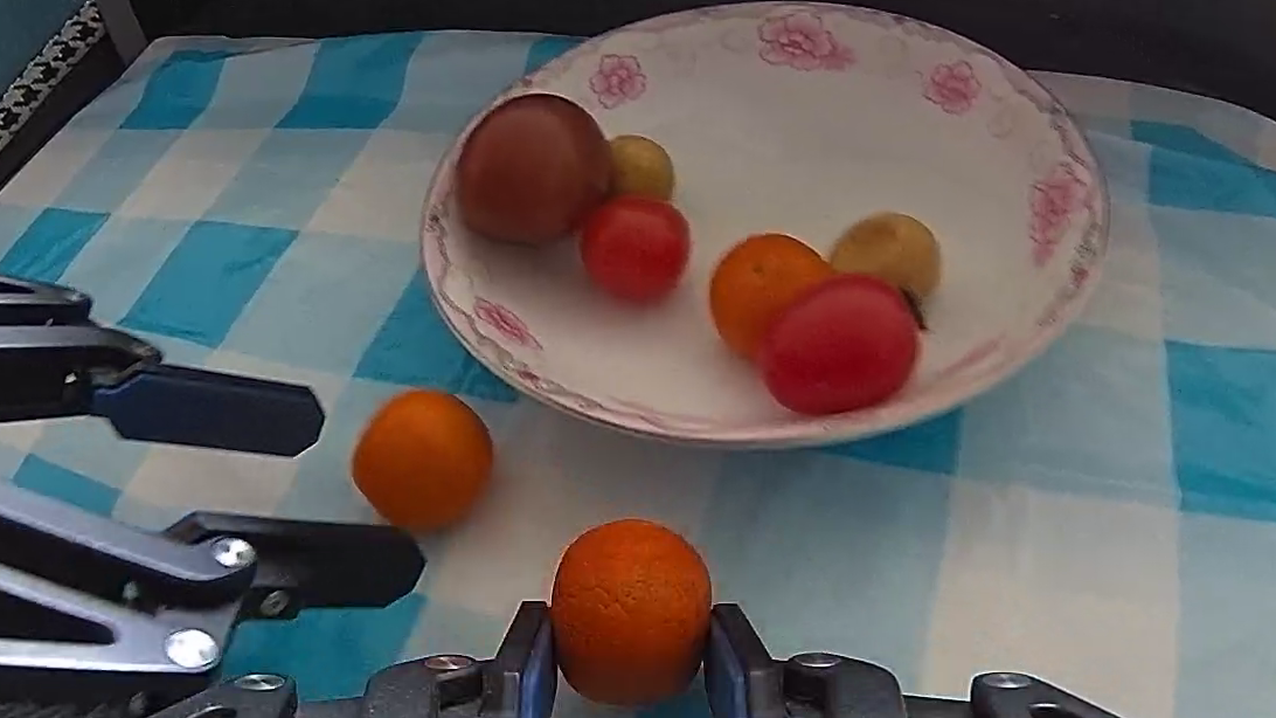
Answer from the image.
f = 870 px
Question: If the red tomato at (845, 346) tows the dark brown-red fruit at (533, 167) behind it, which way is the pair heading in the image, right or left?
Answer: right

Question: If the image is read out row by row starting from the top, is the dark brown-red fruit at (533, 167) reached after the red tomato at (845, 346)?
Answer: no

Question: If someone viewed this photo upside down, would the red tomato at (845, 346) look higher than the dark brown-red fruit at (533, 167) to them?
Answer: yes

